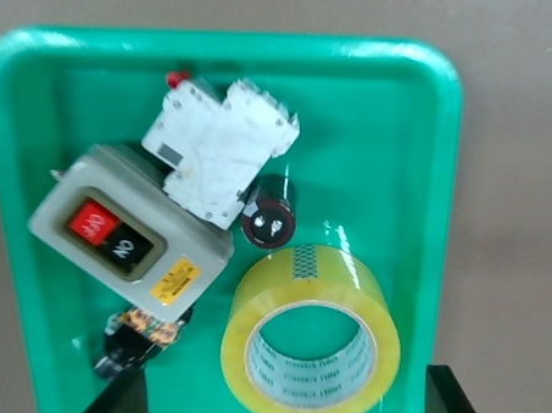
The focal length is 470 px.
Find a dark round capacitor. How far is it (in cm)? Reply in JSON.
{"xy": [269, 211], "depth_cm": 25.7}
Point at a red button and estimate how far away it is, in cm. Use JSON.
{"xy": [93, 223], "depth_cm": 24.9}
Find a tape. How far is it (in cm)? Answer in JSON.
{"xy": [323, 392], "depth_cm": 31.6}
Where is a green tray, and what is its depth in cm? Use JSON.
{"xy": [369, 165], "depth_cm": 30.2}
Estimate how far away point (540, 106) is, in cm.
30.0
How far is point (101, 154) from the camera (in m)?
0.252
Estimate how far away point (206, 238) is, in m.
0.268
